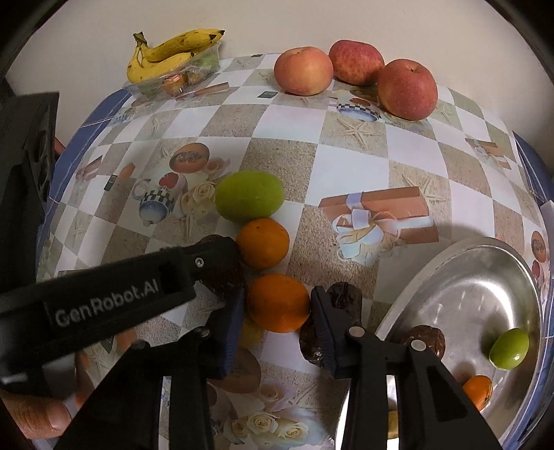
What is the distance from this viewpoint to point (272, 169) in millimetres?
181

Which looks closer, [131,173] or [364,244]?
[364,244]

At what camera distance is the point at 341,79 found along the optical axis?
22.8cm

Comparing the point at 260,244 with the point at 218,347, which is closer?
the point at 218,347

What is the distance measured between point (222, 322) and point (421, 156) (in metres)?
0.218

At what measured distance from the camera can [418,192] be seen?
15.1 centimetres

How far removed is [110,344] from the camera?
14.4 cm

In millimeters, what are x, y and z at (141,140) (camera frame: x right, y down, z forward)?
(-193, -140, 237)

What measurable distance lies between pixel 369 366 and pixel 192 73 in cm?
40.0

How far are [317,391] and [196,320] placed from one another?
0.105 meters

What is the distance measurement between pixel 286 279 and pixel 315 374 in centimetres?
7.3

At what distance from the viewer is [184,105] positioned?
250 millimetres

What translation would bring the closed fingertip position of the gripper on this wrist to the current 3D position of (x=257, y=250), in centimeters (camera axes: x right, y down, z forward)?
(-1.3, -2.9, 0.4)

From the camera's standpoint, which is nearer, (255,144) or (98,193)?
(255,144)

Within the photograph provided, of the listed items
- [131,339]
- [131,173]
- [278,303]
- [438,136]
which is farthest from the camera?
[131,173]

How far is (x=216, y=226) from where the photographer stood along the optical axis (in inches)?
6.81

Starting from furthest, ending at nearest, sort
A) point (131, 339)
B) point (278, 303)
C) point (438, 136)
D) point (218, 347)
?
point (438, 136) → point (131, 339) → point (278, 303) → point (218, 347)

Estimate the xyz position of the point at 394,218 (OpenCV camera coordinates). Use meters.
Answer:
(0.094, -0.015, 0.150)

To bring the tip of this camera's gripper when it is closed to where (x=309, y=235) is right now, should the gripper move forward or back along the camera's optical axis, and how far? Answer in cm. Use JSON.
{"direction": "forward", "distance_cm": 3.0}

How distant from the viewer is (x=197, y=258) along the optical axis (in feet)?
0.329

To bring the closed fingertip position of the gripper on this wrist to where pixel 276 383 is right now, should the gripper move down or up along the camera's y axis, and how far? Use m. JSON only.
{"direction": "down", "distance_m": 0.066}

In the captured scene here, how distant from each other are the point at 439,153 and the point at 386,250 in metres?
0.135

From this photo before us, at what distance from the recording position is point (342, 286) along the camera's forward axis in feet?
0.422

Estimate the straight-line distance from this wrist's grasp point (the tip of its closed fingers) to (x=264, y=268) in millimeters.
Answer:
21

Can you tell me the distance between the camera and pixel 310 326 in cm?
11.6

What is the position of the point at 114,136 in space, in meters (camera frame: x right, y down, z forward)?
(-0.292, -0.184, 0.268)

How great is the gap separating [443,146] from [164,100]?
41.6cm
